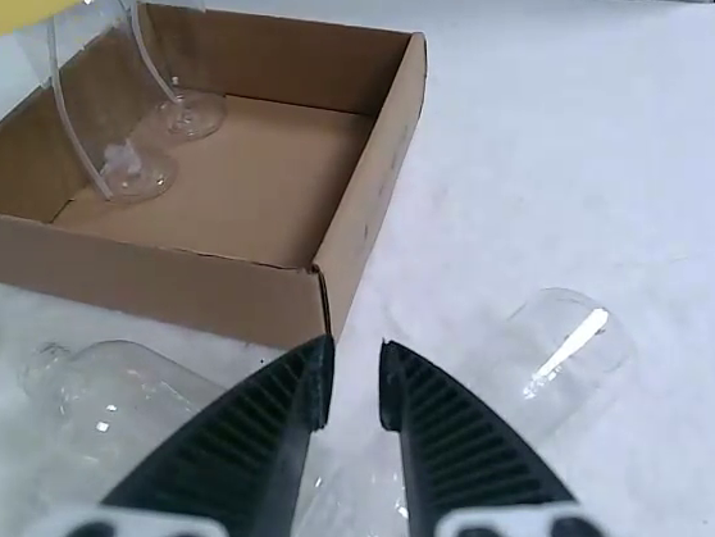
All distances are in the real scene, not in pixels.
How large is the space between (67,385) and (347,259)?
0.12 m

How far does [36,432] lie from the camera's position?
8.31 inches

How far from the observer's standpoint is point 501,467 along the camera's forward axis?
0.09m

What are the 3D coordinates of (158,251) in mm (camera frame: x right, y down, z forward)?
(-67, -6, 198)

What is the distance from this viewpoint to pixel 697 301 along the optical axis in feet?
0.78

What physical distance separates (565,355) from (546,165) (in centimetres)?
11.3

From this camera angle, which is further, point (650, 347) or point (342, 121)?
point (342, 121)

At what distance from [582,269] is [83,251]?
7.92 inches

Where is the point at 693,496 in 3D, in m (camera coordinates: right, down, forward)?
(0.111, 0.076, 0.189)

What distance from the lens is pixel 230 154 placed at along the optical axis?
305mm

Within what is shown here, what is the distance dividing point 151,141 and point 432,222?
0.16 metres

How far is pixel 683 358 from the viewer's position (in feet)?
0.73

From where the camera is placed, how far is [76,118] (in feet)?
0.92

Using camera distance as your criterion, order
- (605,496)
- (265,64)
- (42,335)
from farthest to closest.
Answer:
(265,64) → (42,335) → (605,496)

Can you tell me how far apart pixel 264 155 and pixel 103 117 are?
82 millimetres

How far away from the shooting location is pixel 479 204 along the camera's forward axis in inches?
10.97

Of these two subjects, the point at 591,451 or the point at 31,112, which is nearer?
the point at 591,451

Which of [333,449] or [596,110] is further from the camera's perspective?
[596,110]

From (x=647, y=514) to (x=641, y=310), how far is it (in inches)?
3.26

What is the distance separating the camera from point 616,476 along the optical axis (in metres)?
0.19

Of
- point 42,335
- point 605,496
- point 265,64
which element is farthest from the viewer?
point 265,64

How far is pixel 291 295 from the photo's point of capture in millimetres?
197

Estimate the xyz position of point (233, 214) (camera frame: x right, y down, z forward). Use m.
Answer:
(-0.059, -0.026, 0.278)
